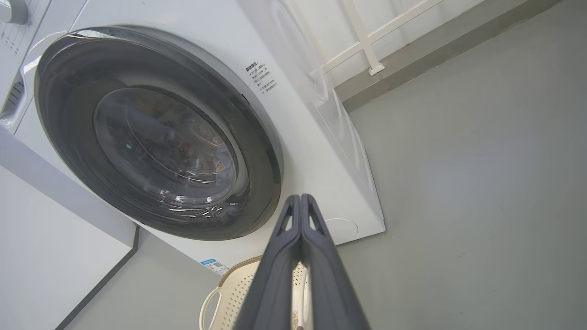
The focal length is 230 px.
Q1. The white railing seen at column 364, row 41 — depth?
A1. ~901 mm

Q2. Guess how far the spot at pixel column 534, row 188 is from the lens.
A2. ~393 mm

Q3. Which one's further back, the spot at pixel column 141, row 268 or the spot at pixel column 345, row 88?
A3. the spot at pixel column 141, row 268

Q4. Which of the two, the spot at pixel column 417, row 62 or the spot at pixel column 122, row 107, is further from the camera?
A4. the spot at pixel column 417, row 62

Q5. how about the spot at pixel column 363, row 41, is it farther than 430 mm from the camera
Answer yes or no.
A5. yes

